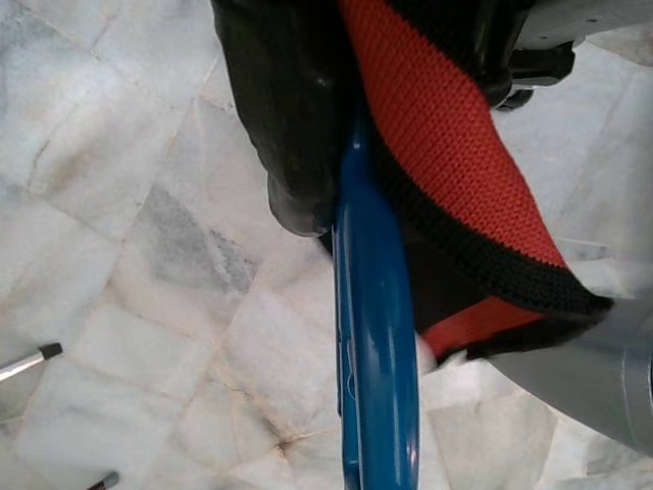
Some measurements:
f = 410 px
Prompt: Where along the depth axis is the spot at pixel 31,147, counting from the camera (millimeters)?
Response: 749

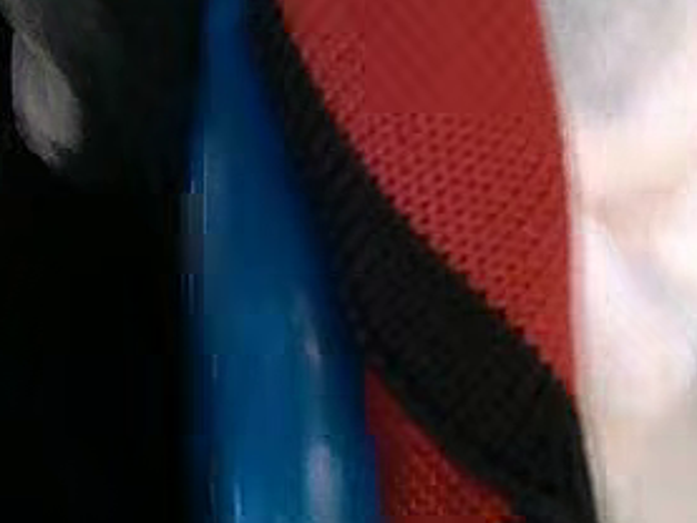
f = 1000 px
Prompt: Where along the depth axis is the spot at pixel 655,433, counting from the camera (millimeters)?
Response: 983

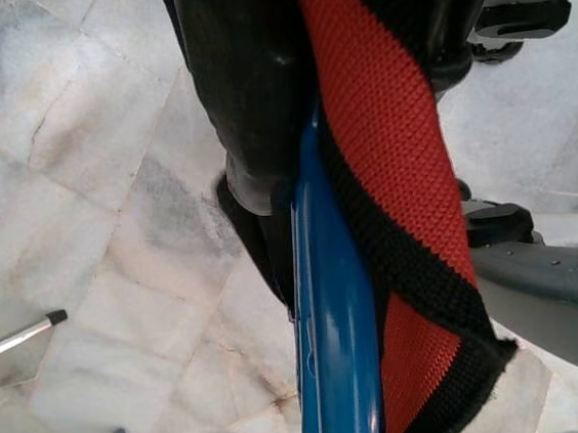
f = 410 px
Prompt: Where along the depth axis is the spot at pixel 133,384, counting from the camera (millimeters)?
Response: 894

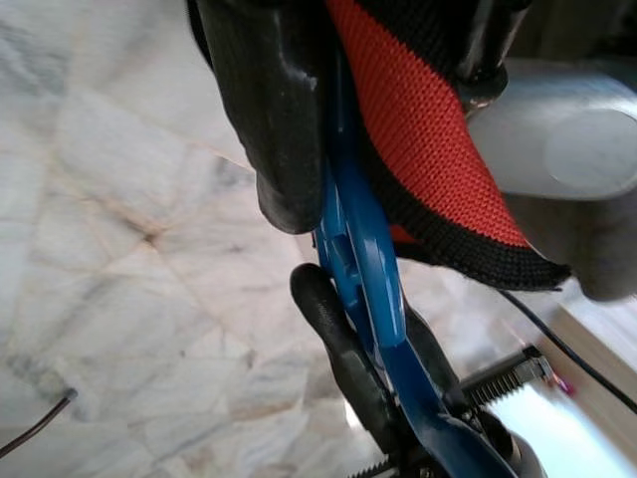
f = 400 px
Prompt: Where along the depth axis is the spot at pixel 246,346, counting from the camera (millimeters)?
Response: 1304

